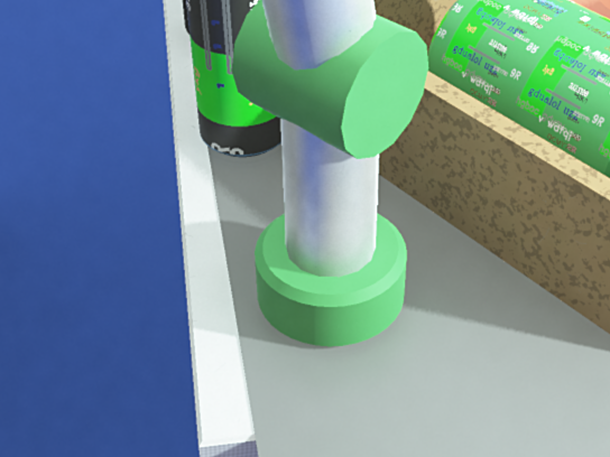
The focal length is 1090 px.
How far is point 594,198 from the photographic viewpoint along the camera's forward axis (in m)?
0.492

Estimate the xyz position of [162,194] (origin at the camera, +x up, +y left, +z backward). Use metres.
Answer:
(0.053, 0.220, -1.684)

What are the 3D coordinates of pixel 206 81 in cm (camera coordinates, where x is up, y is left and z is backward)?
(8.1, 5.4, -60.0)

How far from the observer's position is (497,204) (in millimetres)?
548

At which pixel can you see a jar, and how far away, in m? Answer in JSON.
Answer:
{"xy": [589, 87], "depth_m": 0.537}

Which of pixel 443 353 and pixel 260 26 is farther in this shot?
pixel 443 353

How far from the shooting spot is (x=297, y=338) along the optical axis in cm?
52.0

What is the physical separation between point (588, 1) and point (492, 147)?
0.583ft

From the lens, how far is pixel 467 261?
56.5 centimetres

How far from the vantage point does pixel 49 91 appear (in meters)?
1.894

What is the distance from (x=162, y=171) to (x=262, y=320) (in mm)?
1213

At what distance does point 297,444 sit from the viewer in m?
0.481

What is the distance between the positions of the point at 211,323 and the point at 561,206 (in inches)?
6.97

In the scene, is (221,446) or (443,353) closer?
(221,446)

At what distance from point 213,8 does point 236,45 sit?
0.401 feet

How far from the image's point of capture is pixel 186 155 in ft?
2.088

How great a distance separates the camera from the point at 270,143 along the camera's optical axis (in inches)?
24.73
